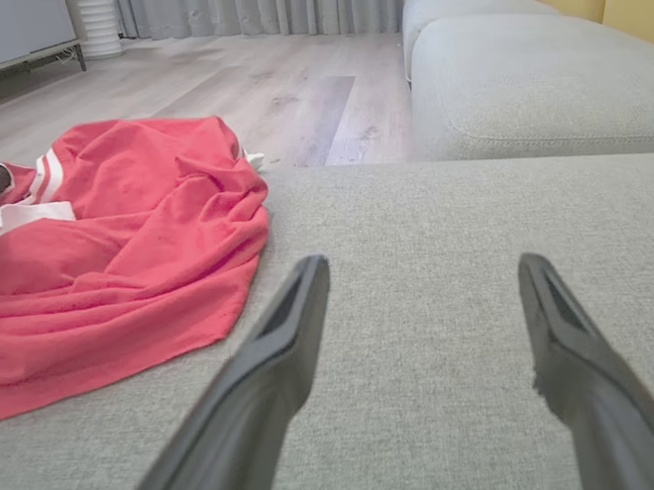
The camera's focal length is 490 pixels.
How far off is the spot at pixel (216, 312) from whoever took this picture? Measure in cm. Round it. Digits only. 26
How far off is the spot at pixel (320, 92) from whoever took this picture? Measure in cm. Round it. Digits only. 212
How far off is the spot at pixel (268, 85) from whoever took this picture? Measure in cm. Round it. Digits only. 226
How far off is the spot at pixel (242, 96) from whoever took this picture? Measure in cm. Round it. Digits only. 213
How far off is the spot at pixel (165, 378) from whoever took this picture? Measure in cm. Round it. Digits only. 23
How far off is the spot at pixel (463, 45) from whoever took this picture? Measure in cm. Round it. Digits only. 99
